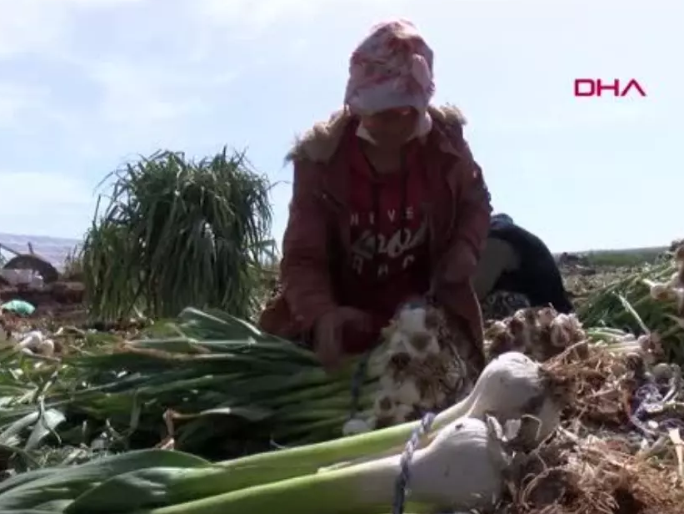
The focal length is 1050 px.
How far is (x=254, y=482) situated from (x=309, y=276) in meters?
0.95

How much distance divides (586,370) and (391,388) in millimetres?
466

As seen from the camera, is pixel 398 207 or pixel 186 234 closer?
pixel 398 207

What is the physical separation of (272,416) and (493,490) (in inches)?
32.4

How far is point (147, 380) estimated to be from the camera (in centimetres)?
203

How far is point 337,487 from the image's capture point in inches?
48.3

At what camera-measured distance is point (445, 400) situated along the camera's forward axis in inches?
75.5

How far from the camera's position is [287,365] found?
2.07 m

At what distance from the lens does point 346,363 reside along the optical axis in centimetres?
205

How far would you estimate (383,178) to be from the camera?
2.30 metres

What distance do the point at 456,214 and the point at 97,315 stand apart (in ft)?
11.9

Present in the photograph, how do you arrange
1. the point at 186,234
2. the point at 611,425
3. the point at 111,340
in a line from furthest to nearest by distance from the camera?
the point at 186,234 > the point at 111,340 > the point at 611,425

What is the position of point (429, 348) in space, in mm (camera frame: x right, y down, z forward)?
(159, 167, 1932)

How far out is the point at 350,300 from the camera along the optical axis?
237cm

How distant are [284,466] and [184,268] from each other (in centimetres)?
385

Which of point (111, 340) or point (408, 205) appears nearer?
point (408, 205)

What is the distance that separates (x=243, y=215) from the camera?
542 cm

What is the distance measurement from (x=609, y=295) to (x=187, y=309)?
195 cm

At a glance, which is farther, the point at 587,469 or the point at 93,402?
the point at 93,402

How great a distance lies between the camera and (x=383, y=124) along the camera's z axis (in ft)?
7.23

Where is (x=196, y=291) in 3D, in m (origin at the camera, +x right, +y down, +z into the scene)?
(-0.71, 0.17, 5.06)

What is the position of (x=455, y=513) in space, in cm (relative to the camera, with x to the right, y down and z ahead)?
(13, 28, 118)

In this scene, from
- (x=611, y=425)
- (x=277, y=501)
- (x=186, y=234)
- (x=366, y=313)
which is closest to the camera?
(x=277, y=501)
